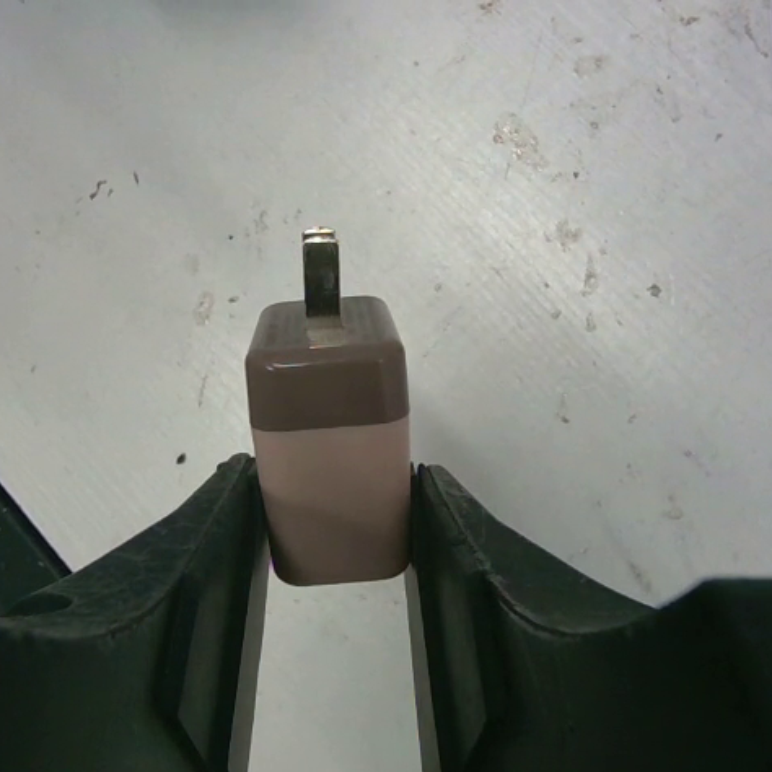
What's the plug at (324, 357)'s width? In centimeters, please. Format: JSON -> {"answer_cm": 2.6}
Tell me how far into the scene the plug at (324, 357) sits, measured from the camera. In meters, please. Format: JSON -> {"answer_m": 0.113}
